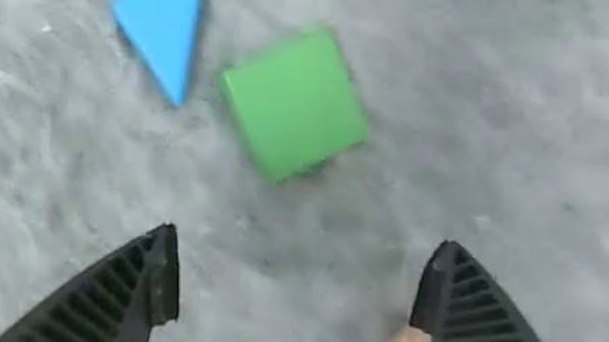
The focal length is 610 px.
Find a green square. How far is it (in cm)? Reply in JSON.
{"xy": [297, 111], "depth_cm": 18.0}
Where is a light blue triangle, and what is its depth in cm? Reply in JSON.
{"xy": [158, 11], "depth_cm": 17.2}
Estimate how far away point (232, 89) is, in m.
0.18
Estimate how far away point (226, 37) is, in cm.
18.4
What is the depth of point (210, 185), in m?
0.19
